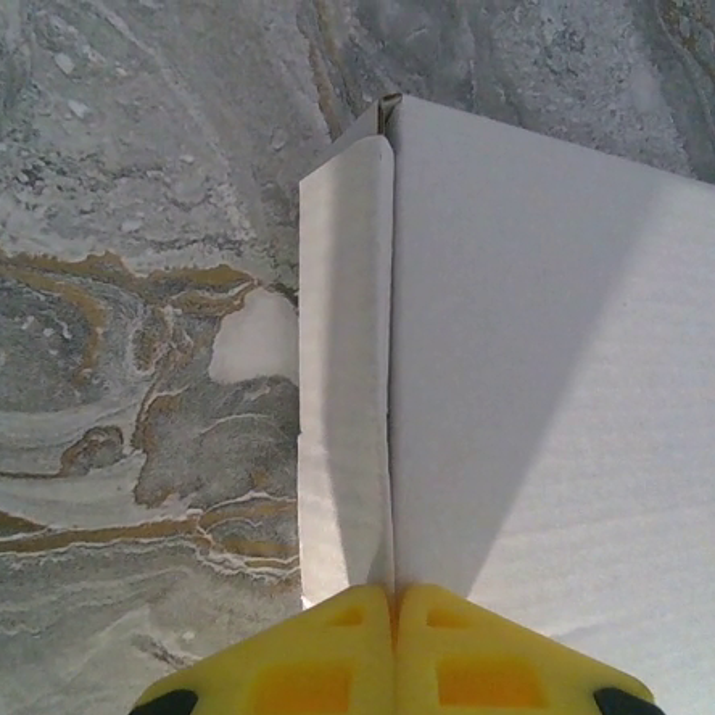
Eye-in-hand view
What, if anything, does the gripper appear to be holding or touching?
Nothing clearly visible
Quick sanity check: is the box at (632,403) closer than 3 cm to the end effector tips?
No
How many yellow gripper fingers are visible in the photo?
Two yellow fingers
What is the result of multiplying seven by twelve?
Eighty-four
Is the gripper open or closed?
The gripper appears to be closed.
